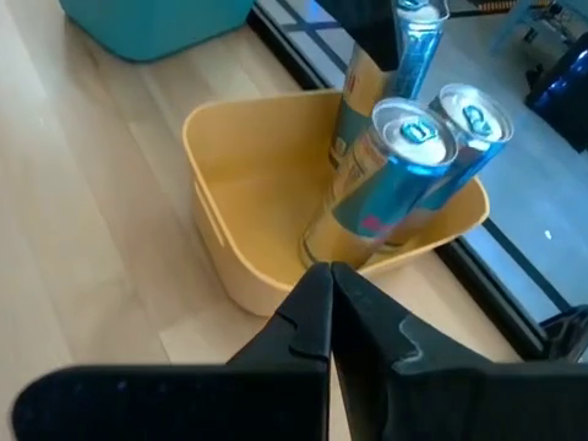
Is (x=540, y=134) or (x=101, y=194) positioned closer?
(x=101, y=194)

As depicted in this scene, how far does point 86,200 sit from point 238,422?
0.294 m

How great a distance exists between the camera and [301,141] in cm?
33.8

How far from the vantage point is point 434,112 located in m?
0.236

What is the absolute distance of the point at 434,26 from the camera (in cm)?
24.4

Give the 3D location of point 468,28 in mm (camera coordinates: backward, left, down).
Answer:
(-2892, -1281, -1406)

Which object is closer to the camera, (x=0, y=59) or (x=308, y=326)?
(x=308, y=326)

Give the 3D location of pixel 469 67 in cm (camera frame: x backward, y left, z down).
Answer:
(-253.4, -112.7, -97.8)

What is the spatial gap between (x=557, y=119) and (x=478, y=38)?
87.8 cm

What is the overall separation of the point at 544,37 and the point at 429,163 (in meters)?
3.189

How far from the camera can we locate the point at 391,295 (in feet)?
1.052

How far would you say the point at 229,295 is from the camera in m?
0.281

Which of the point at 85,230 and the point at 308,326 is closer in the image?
the point at 308,326

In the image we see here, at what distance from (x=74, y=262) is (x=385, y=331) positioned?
0.824 feet

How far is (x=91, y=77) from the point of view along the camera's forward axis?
1.176ft

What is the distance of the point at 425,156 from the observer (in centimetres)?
21.3

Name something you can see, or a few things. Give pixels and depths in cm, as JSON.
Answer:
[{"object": "held can", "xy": [414, 44], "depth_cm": 24.5}]

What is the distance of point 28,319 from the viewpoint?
0.772 feet
